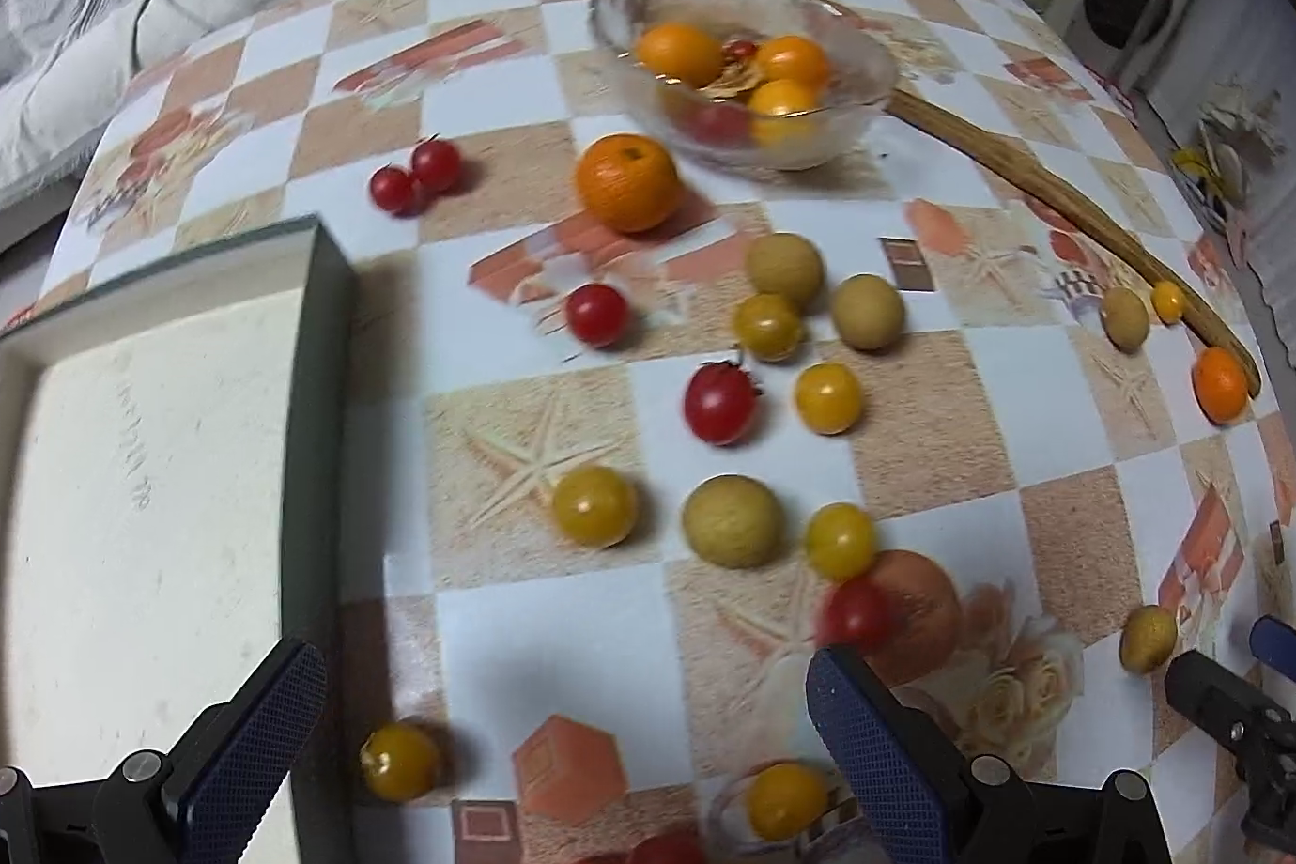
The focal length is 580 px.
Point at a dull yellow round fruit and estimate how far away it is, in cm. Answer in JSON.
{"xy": [732, 516], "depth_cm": 14.2}
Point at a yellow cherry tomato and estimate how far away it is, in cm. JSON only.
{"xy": [595, 507], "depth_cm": 15.0}
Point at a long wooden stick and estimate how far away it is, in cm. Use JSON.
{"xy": [992, 151], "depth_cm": 19.4}
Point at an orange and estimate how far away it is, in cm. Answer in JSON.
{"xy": [627, 177], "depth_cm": 17.2}
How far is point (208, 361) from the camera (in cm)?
19.2
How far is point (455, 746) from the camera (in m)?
0.151
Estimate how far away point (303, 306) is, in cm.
15.9
